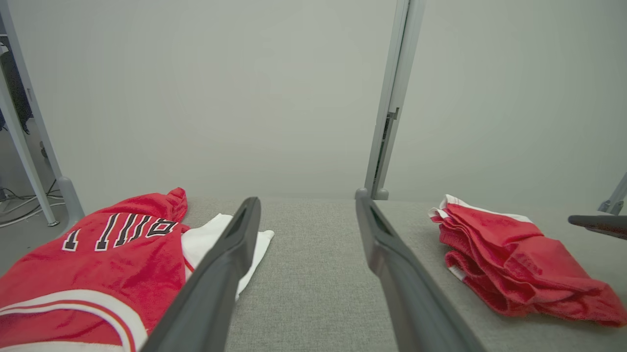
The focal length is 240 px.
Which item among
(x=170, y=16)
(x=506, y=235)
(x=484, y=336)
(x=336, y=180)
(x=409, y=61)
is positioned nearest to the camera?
(x=484, y=336)

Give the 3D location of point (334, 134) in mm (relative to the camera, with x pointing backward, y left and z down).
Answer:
(-737, -61, -110)

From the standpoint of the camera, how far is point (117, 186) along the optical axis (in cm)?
74.5

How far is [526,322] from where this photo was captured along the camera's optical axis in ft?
0.736

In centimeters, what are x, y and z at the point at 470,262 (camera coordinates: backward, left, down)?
(-26.8, -17.4, 10.3)

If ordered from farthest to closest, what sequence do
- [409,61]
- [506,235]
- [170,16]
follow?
1. [409,61]
2. [170,16]
3. [506,235]

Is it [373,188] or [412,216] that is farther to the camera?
[373,188]

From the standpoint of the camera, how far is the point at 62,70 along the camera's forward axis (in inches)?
23.45

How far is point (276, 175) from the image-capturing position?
0.775m

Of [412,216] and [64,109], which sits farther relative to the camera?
[64,109]

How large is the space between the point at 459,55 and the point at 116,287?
0.859 meters

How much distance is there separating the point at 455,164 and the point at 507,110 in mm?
222

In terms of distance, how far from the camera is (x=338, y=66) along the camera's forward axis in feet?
2.171

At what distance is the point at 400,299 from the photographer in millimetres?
63

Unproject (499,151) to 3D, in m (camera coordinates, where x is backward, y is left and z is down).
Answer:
(-0.790, -0.612, -0.064)

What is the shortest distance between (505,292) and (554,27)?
2.748 feet

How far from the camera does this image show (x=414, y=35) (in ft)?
2.126

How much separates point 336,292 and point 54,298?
25.3cm

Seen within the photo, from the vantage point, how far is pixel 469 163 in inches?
31.61

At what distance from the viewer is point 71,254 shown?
9.62 inches

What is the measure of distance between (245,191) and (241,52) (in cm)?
41.1

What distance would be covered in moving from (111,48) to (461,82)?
0.949 meters
